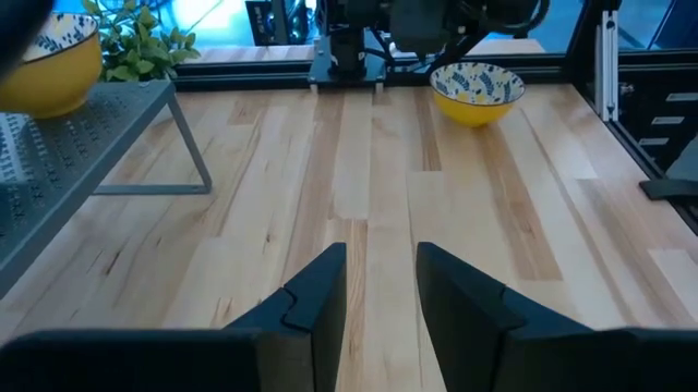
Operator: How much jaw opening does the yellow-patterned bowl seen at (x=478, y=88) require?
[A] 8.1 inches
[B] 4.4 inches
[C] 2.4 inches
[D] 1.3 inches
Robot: [B] 4.4 inches
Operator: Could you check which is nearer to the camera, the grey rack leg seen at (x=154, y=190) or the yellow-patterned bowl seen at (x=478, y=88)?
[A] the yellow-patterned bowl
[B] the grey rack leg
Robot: [B] the grey rack leg
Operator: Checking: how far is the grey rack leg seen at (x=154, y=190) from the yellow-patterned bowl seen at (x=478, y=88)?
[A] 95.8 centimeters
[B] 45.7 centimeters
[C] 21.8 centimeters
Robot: [B] 45.7 centimeters
